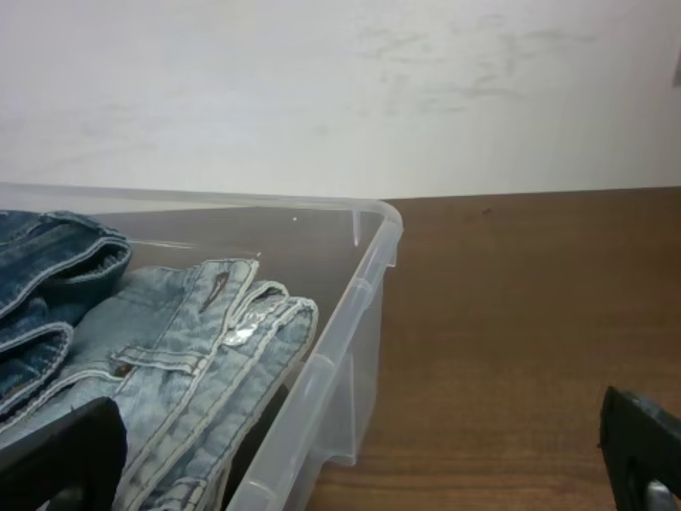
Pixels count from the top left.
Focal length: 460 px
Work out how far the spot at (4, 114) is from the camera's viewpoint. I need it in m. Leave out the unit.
0.607
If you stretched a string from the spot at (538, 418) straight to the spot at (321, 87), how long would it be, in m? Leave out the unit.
0.430
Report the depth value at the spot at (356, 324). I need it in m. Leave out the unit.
0.190
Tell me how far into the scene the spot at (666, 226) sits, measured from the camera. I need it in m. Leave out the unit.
0.501
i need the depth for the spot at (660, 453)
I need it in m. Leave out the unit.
0.071
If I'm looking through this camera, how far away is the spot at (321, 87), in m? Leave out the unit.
0.556
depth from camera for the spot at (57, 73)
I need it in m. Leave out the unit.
0.573
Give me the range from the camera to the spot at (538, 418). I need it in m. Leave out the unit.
0.300
